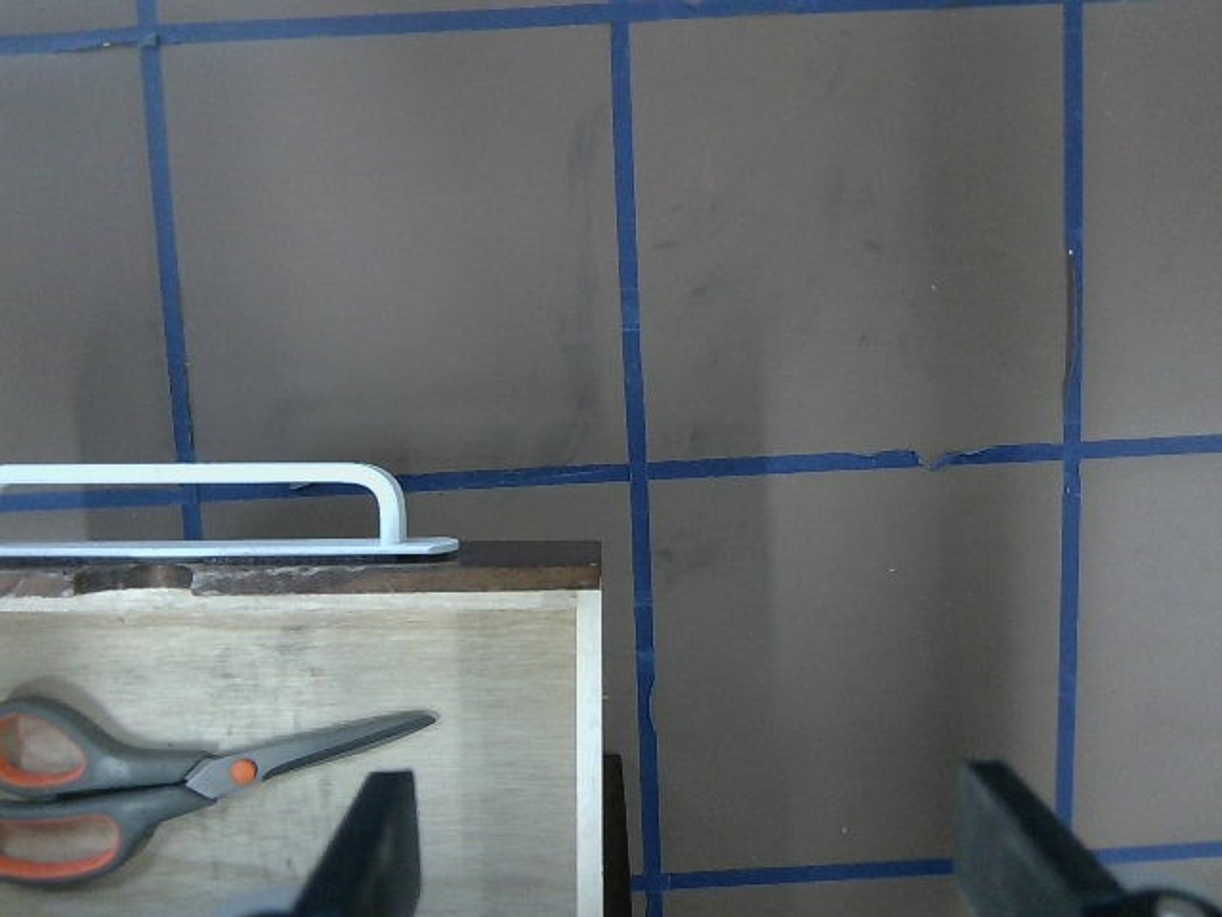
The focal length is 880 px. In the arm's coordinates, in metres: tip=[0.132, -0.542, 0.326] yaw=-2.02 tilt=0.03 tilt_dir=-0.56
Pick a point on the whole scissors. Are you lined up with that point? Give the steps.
Whole scissors: at (174, 774)
Going straight down, the gripper lands at: (636, 529)
Gap right in the picture ≈ -0.197 m
Gap up in the picture ≈ -0.080 m
Picture right, in the arm's axes = (cos(yaw), sin(yaw)) = (cos(-2.02), sin(-2.02)) = (-0.434, -0.901)
Picture up, in the arm's axes = (-sin(yaw), cos(yaw)) = (0.901, -0.434)
Move = gap right × picture right + gap up × picture up = -0.197 × (-0.434, -0.901) + (-0.080) × (0.901, -0.434) = (0.013, 0.212) m
Target = tip + move = (0.132, -0.542) + (0.013, 0.212) = (0.145, -0.330) m
Distance to move = √(0.013² + 0.212²) = 0.212 m
Lined up (within 0.02 m)? 0.212 ≥ 0.02, so no
